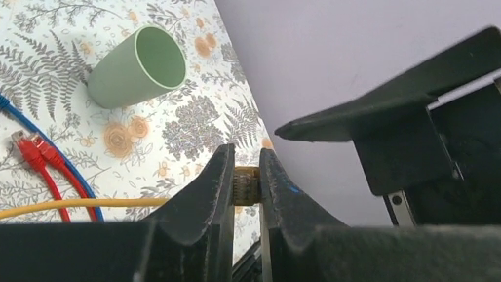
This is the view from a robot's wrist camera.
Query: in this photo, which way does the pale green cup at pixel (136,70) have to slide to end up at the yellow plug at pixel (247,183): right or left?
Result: Right
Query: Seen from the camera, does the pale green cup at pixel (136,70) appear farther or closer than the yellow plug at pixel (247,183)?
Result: Farther
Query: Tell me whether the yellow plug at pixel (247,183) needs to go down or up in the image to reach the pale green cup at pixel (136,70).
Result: Up
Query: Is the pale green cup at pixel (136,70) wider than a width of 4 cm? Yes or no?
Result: Yes
